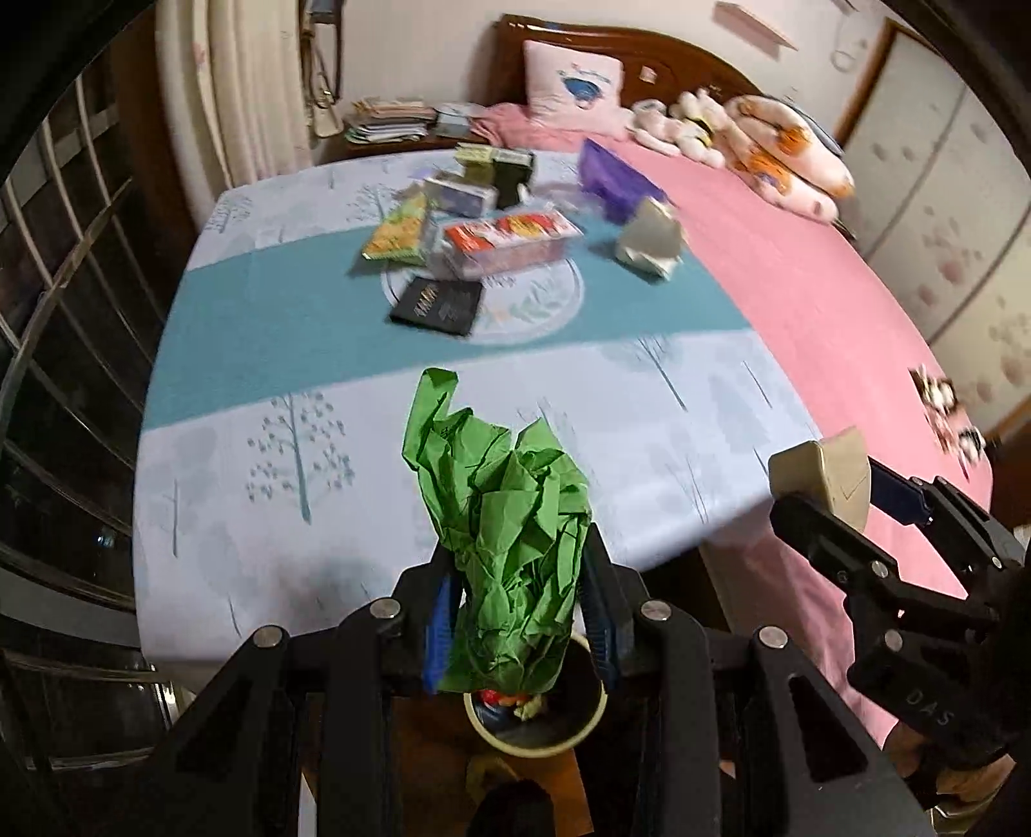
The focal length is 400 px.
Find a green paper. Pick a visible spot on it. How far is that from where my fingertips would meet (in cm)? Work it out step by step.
Where the fingertips would meet: pixel (514, 539), depth ≈ 13.1 cm
Green paper: pixel (510, 510), depth ≈ 9.3 cm
Ahead = object depth − fingertip depth = 9.3 − 13.1 = -3.8 cm
Right of the fingertips ≈ -0.1 cm
Down from the fingertips ≈ -1.7 cm
Total distance = √(ahead² + right² + down²) = √((-3.8)² + (-0.1)² + (-1.7)²) = 4.2 cm
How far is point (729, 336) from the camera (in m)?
0.396
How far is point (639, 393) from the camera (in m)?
0.329
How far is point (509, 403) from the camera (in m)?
0.303
